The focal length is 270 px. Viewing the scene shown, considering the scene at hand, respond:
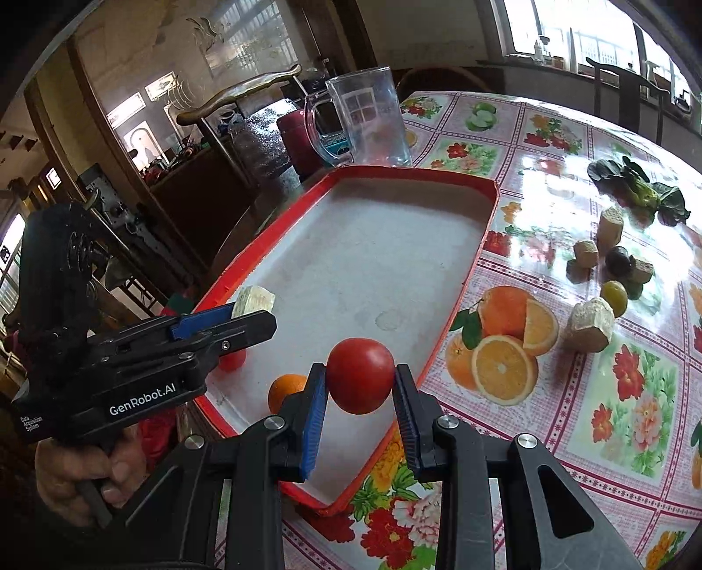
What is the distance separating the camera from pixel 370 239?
257 millimetres

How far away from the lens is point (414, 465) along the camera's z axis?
0.068m

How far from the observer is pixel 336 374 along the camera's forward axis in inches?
4.31

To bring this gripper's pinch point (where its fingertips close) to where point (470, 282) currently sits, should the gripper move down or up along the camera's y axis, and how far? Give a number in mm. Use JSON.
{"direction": "up", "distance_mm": 52}

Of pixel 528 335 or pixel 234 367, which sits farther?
pixel 234 367

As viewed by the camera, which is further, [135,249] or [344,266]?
[135,249]

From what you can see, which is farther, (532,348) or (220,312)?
(220,312)

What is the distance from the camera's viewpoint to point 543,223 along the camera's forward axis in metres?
0.212

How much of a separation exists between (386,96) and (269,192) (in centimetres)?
33.1

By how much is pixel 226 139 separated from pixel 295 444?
0.772 metres

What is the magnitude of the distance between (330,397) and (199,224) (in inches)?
45.83

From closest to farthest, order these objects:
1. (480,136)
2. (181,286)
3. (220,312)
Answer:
(220,312)
(480,136)
(181,286)

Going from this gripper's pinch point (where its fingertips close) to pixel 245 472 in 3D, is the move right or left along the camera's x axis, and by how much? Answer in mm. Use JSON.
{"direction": "left", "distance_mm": 31}

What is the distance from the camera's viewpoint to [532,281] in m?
0.180

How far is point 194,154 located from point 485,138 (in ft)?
3.648

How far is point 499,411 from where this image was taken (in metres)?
0.135

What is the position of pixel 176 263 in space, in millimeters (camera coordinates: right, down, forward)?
(-831, -175, 1025)

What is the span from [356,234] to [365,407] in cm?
19.3

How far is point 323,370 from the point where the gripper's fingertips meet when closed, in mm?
23

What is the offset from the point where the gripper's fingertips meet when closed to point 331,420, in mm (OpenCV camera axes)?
(-18, 39, 31)

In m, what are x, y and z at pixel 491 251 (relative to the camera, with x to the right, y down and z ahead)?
(0.115, -0.044, 0.211)

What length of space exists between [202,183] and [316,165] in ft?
2.509

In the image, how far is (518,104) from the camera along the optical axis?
1.013 feet

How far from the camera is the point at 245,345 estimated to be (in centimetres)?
14.3

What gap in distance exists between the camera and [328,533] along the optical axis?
115mm

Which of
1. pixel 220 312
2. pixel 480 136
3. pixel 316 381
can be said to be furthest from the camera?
pixel 480 136

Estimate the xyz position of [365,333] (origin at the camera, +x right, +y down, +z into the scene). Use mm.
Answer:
(6, 23, 195)
